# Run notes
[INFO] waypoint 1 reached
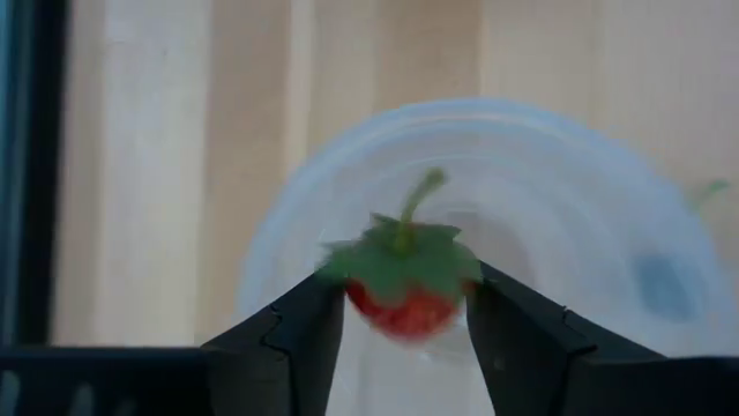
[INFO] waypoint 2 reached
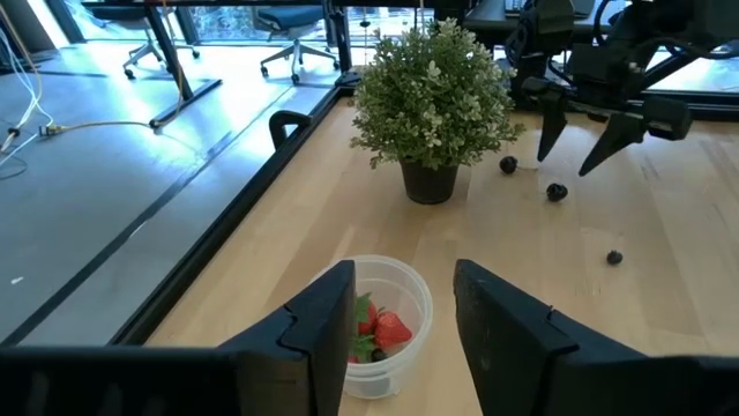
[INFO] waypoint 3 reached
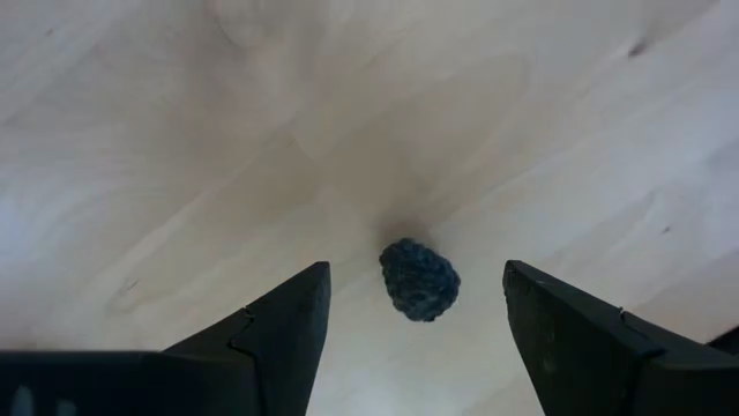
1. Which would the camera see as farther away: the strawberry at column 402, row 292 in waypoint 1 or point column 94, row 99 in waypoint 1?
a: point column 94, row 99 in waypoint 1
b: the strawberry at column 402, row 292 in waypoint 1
a
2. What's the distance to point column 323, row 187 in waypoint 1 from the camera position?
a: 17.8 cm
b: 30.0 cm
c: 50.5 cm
a
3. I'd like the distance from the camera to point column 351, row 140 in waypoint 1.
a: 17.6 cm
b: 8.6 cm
a
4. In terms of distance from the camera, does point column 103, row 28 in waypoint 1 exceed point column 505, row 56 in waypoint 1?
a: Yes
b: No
a
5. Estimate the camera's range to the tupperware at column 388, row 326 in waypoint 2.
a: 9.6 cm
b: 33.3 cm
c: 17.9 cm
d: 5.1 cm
b
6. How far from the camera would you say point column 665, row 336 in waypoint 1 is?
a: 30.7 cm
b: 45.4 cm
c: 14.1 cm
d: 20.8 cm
c
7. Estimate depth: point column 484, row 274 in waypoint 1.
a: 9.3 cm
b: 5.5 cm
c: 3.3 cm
a
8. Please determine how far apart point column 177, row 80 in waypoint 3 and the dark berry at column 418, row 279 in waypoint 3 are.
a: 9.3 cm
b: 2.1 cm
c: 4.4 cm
a
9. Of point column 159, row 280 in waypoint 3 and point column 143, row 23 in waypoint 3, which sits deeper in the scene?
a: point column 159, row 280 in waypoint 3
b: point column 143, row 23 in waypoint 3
a
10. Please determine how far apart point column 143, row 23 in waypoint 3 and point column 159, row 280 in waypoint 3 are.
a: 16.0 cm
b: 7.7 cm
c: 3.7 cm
b
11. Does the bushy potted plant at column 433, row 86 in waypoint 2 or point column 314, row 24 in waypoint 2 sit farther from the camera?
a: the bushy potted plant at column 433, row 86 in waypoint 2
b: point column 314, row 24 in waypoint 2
b
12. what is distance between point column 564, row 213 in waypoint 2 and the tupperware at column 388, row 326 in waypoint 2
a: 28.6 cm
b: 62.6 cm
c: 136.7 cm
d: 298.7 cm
a
